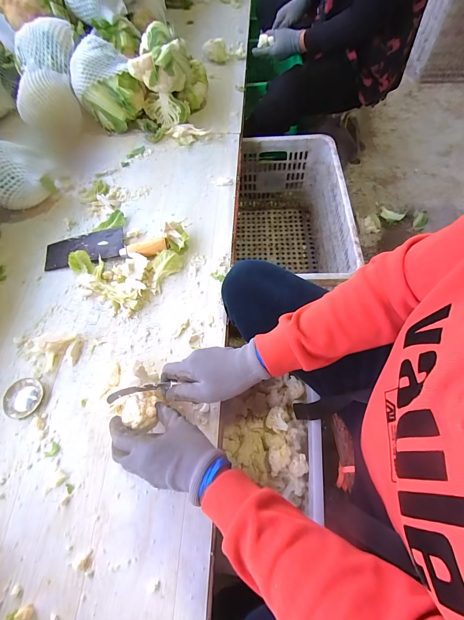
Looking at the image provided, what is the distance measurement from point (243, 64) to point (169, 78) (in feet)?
1.584

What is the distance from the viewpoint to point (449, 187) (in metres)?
1.139

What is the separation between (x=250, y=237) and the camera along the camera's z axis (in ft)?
3.538

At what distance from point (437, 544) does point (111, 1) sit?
53.26 inches

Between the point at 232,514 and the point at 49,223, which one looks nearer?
the point at 232,514

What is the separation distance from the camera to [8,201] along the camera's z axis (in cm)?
64.9

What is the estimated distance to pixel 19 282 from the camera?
60.9cm

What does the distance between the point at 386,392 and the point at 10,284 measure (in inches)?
27.92

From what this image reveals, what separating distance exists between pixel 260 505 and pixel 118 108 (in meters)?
0.945

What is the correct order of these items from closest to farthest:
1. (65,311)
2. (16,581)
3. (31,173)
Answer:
(16,581)
(65,311)
(31,173)

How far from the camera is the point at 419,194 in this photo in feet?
3.734

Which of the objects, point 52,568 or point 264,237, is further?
point 264,237

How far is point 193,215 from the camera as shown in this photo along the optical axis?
2.263 feet

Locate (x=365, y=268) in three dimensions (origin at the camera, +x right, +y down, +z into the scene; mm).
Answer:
(167, -52, 362)

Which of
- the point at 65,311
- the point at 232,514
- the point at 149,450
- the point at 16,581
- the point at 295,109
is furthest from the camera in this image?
the point at 295,109

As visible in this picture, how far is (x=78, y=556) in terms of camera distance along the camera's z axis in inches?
15.83

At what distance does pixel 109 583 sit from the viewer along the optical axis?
0.389 m

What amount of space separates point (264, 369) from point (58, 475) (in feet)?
1.177

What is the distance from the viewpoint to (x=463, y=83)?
1.470 meters

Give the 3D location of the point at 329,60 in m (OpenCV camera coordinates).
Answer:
(0.307, -0.782, 0.911)

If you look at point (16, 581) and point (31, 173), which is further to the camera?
point (31, 173)

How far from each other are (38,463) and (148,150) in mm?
760

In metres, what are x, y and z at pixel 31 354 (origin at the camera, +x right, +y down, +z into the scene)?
(-0.360, 0.079, 0.521)
